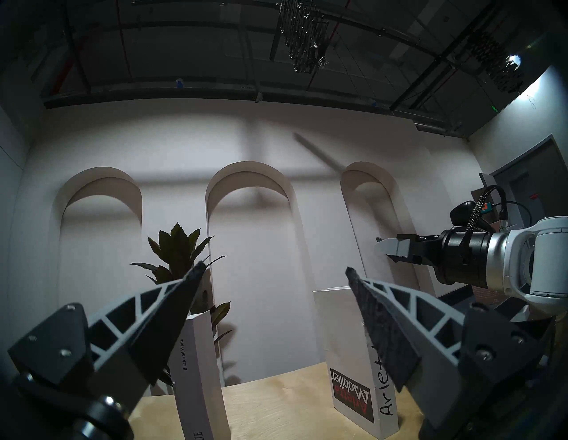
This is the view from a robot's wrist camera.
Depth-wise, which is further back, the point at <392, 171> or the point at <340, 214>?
The point at <392, 171>.
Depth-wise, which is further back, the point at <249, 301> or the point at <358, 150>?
The point at <358, 150>.
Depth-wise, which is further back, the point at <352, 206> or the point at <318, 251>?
The point at <352, 206>.
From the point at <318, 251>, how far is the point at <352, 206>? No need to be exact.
0.8 m.
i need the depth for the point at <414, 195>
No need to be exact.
2.4 m.
